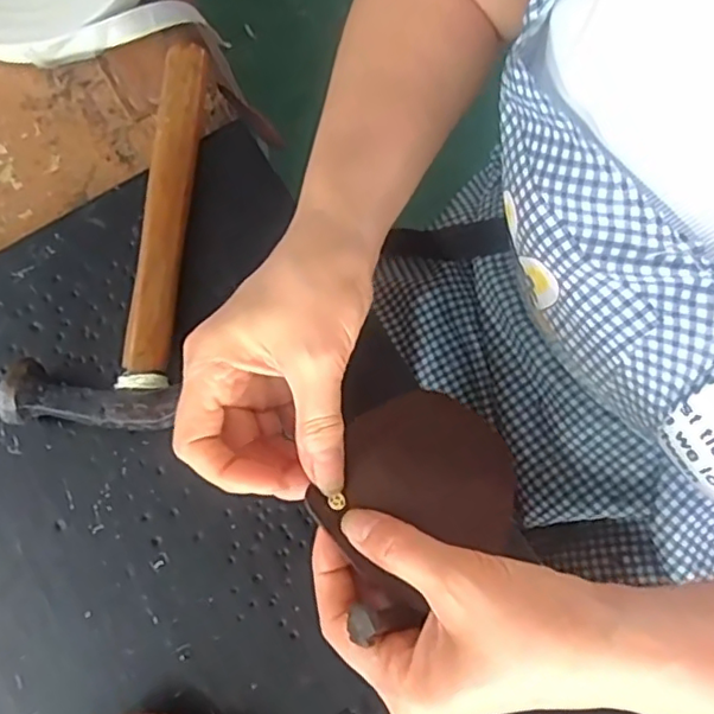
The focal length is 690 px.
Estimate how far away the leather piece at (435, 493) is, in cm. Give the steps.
Endpoints: (385, 401), (504, 553)
True size: about 9.1 cm
Size in the image = sqrt((504 - 385)^2 + (553 - 401)^2) = 193 px
Depth = focal length * true size / size in the image = 690 * 9.1 / 193 = 32.5 cm
